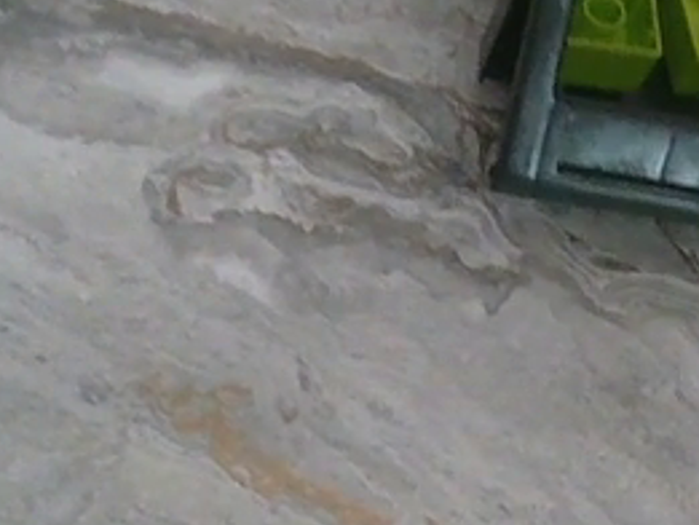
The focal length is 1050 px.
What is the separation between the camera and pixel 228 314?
0.28 metres

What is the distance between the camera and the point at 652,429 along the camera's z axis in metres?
0.28

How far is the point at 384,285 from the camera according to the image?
0.29 metres

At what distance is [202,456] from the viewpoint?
262 millimetres

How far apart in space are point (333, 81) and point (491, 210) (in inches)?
2.37

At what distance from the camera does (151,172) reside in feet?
0.97

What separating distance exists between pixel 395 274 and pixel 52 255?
0.293 ft

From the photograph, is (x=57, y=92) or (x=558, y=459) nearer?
(x=558, y=459)

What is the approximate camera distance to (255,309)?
0.925 ft

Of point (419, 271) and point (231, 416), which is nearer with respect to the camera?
point (231, 416)

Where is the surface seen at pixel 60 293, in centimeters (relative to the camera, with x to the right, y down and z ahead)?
(-7.3, 0.8, 27.6)

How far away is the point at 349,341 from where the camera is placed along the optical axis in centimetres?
28.1

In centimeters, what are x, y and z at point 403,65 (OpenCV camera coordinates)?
(1.7, -5.9, 32.4)

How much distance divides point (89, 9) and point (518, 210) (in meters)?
0.14

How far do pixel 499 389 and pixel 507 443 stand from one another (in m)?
0.01

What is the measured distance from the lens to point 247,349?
10.88 inches

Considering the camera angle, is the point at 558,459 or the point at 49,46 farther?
the point at 49,46

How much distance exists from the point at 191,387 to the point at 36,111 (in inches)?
3.53

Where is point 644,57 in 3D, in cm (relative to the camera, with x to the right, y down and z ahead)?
(8.7, -6.0, 30.9)

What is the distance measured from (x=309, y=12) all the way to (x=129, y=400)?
0.435ft

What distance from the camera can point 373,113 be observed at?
31.5cm
